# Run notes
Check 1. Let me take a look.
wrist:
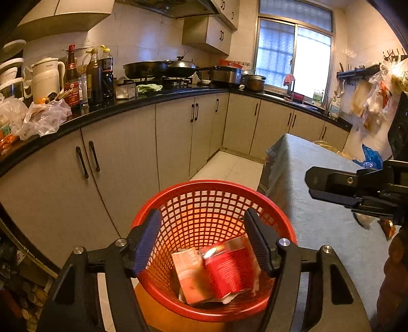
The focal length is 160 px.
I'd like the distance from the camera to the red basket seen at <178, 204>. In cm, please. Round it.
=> 24 centimeters.
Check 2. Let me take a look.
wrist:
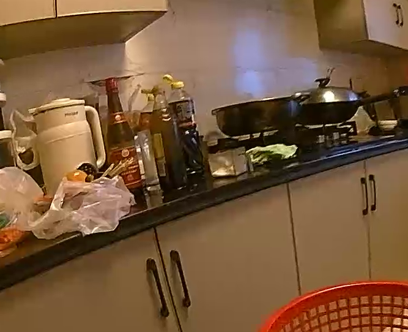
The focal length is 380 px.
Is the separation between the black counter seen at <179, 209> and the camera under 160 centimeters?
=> Yes.
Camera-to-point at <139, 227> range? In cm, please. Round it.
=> 70 centimeters.
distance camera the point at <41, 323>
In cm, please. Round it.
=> 58 centimeters.
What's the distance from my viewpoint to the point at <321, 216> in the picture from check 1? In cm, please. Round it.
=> 20 centimeters.
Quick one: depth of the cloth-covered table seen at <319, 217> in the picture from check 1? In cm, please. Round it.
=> 20 centimeters.
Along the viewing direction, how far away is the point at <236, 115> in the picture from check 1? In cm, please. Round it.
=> 164 centimeters.
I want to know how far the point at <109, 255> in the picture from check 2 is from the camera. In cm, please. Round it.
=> 67 centimeters.
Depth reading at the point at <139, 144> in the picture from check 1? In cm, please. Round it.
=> 69 centimeters.
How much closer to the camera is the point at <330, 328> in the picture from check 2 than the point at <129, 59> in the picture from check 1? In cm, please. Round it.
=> 51 centimeters.
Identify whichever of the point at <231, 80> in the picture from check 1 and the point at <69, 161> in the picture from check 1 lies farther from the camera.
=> The point at <231, 80> in the picture from check 1.
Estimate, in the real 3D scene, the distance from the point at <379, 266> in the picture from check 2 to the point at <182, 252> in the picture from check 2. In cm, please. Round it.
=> 86 centimeters.
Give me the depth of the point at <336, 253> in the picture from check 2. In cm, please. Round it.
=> 108 centimeters.
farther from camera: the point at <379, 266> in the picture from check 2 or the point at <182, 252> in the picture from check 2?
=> The point at <379, 266> in the picture from check 2.
